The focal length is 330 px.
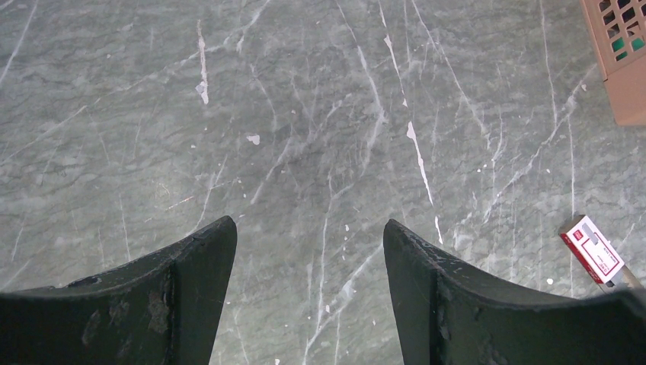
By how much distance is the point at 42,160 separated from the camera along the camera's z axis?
0.32 metres

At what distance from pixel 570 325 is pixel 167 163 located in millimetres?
349

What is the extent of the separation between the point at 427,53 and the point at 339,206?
0.23 m

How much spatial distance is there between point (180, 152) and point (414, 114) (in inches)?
10.36

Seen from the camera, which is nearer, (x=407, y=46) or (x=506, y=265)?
(x=506, y=265)

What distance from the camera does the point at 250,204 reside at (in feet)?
1.10

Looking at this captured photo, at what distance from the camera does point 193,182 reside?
33.2 centimetres

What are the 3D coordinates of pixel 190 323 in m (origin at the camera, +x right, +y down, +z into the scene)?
(-0.039, 0.042, 0.098)

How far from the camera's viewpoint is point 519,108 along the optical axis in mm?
412

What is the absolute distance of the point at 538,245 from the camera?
37.3 centimetres

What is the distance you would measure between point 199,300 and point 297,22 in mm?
369

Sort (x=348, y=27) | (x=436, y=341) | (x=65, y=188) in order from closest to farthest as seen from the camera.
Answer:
(x=436, y=341), (x=65, y=188), (x=348, y=27)

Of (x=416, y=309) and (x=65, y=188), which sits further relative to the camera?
(x=65, y=188)

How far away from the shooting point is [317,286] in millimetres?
327

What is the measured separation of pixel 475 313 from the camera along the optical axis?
0.06m

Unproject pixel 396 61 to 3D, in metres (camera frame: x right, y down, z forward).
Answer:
(0.091, -0.150, 0.400)

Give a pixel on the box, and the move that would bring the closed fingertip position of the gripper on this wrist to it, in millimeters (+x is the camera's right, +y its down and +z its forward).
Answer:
(593, 249), offset (314, 57, 219)

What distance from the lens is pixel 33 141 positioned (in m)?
0.32
